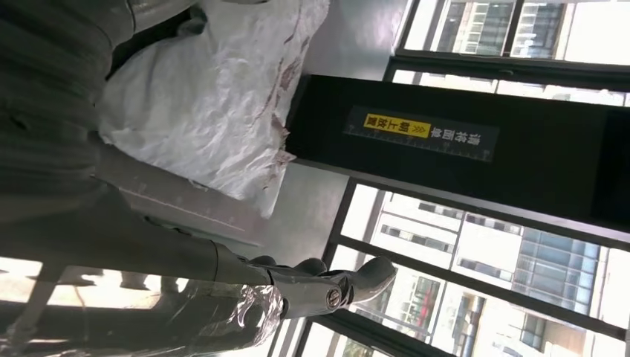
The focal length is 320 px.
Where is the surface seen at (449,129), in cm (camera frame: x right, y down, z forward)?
(17.3, -6.8, 41.2)

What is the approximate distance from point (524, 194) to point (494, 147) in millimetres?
65

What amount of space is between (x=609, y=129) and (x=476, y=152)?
13.5 cm

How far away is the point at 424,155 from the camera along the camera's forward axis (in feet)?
1.371

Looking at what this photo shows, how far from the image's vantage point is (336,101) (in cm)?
48.5

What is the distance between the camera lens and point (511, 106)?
393mm

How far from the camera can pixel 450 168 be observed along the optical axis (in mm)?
401

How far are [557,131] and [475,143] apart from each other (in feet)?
0.288

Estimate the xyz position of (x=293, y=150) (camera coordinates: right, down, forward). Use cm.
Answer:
(-3.2, -4.8, 48.7)

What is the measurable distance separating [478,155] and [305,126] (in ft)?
0.798

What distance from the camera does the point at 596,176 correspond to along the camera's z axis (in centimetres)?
34.1

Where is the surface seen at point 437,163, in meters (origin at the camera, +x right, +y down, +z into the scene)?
(0.157, -0.023, 0.409)

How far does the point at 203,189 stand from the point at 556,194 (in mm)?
393

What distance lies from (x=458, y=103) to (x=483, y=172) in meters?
0.098

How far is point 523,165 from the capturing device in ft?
1.212

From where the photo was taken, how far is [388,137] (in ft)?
1.440

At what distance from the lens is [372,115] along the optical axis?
45.8 centimetres

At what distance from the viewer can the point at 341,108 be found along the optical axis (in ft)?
1.571
